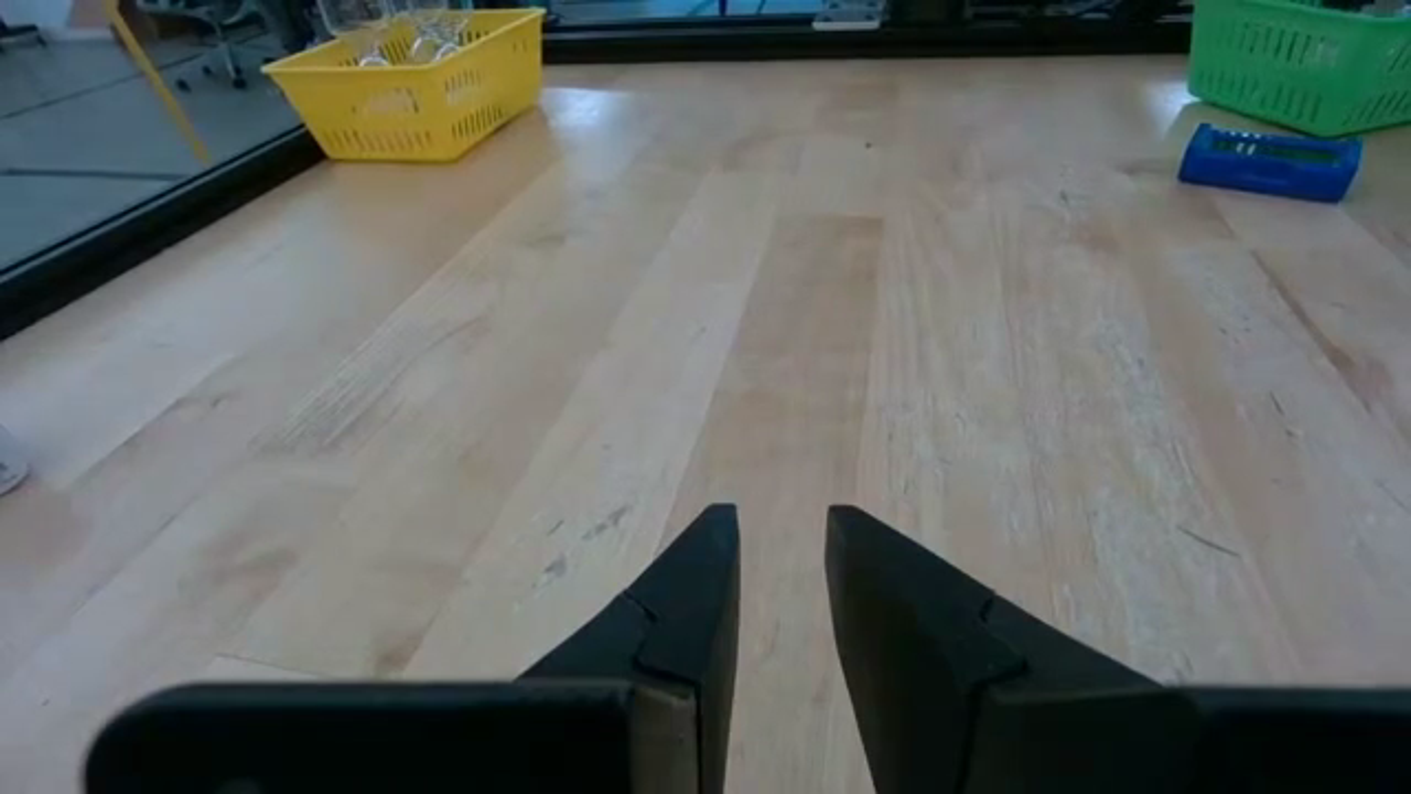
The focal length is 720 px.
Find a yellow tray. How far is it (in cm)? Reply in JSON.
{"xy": [404, 111], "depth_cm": 40.1}
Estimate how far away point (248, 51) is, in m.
4.167
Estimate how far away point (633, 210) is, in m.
0.350
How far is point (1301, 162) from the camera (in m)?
0.306
